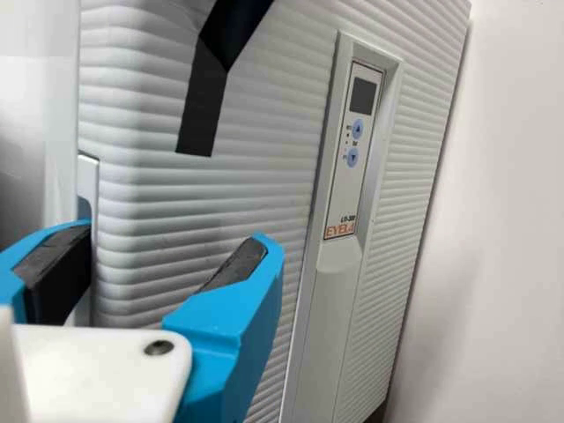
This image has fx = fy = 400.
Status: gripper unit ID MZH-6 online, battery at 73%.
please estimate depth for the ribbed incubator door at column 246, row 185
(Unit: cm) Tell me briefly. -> Roughly 17.2 cm from the viewpoint.
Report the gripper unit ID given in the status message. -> The gripper unit ID is MZH-6.
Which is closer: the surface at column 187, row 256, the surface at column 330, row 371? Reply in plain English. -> The surface at column 187, row 256, by the look of it.
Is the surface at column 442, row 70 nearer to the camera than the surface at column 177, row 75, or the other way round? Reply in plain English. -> The surface at column 177, row 75, by the look of it.
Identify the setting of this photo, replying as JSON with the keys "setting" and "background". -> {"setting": "indoors, close to a ribbed appliance", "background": "plain pale wall"}
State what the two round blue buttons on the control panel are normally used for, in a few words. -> Adjusting a setting up or down
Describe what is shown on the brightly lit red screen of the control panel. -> The screen on the control panel is dark rather than lit red, and no reading can be made out on it.
